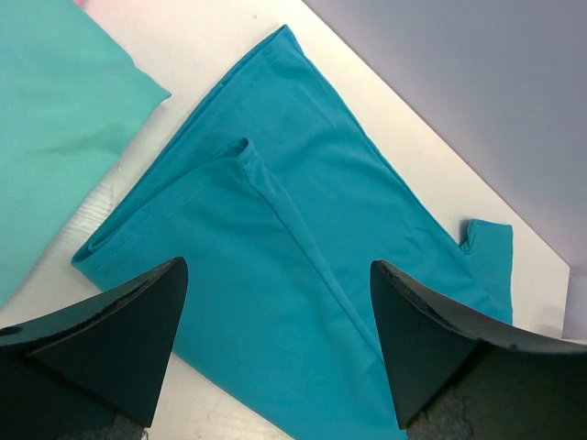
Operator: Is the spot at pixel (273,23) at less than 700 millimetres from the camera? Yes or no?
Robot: yes
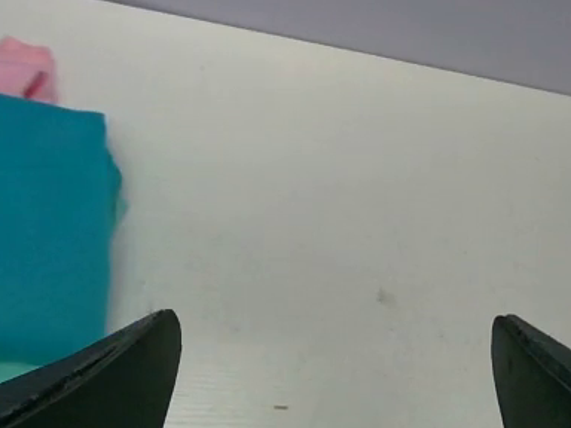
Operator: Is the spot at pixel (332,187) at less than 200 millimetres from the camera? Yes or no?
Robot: no
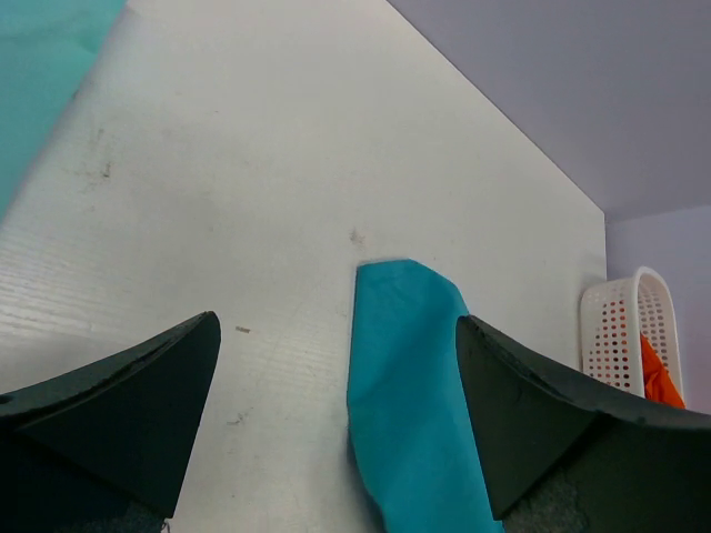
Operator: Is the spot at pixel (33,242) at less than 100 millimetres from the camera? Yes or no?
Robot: no
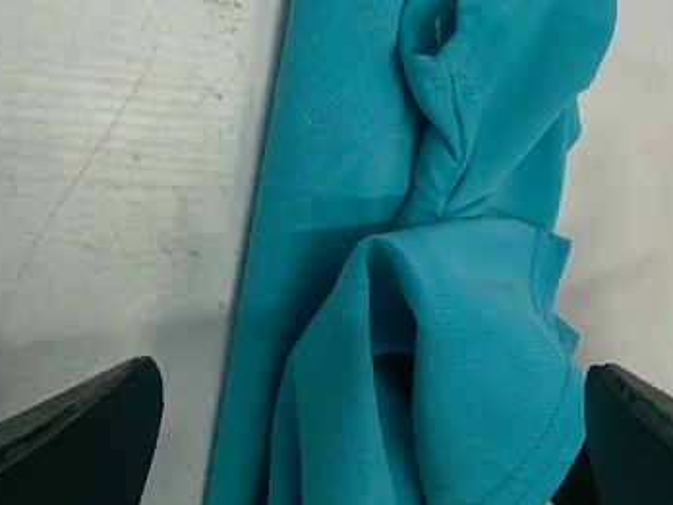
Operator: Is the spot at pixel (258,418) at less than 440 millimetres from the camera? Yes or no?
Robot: yes
